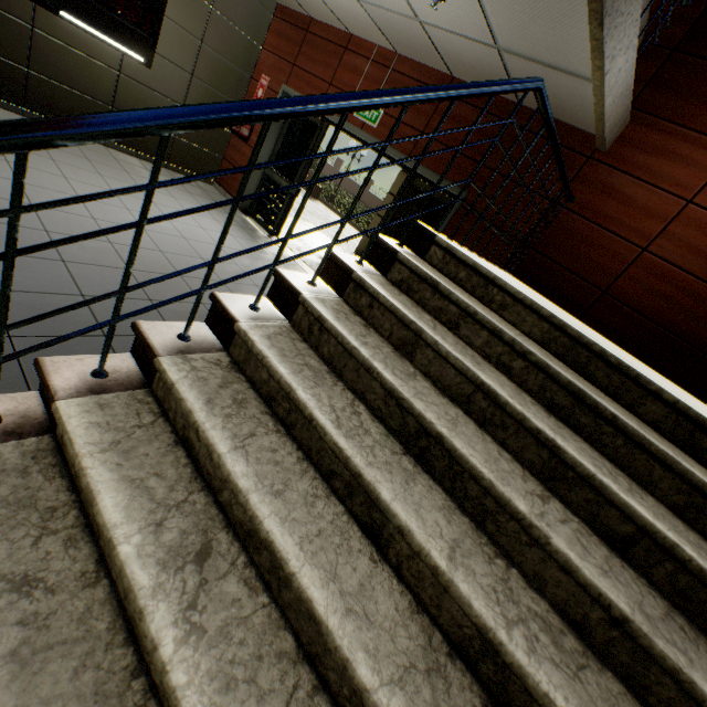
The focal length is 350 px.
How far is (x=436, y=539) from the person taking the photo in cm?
112

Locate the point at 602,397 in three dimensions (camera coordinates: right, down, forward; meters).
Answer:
(1.16, 0.20, 1.65)

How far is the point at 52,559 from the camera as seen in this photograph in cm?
102

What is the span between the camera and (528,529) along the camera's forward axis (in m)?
1.16

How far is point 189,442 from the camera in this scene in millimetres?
1310

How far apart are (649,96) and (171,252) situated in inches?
203

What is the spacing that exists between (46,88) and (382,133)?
189 inches

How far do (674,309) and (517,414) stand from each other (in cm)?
315

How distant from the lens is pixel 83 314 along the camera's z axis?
8.49ft

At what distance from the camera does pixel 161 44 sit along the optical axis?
5.49 metres

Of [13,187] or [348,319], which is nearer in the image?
[13,187]

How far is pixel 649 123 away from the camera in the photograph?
3402mm

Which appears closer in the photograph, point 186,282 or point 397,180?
point 186,282

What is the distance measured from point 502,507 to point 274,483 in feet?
2.59

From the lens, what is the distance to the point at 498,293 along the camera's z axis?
2.02 metres

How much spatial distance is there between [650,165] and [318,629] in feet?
15.2

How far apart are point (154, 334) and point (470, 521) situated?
143cm

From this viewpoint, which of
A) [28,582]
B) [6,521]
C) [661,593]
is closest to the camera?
[28,582]

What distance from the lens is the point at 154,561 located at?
0.99 m

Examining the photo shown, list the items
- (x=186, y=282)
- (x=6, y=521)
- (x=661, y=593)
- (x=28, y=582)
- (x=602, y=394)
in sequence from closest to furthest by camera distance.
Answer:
(x=28, y=582) < (x=6, y=521) < (x=661, y=593) < (x=602, y=394) < (x=186, y=282)

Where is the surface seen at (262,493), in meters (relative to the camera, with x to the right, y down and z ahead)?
(-0.29, 0.45, 1.13)

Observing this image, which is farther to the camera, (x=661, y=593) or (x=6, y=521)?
(x=661, y=593)

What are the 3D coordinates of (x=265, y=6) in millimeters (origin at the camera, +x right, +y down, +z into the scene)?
(-1497, -5924, 6027)
